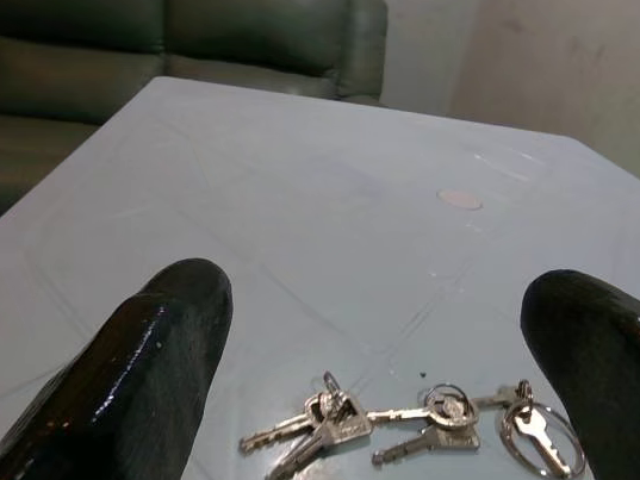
the spot at pixel (100, 214) camera depth: 14.5 inches
the spot at pixel (427, 444) distance from viewpoint: 8.6 inches
range the spot at pixel (100, 214) to the silver keys at (329, 418): 9.7 inches
camera-nearest of the silver keys at (329, 418) and the spot at pixel (24, 251): The silver keys at (329, 418)
distance camera to the spot at pixel (575, 323): 3.2 inches
d(the spot at pixel (427, 444), the spot at pixel (24, 251)): 10.5 inches
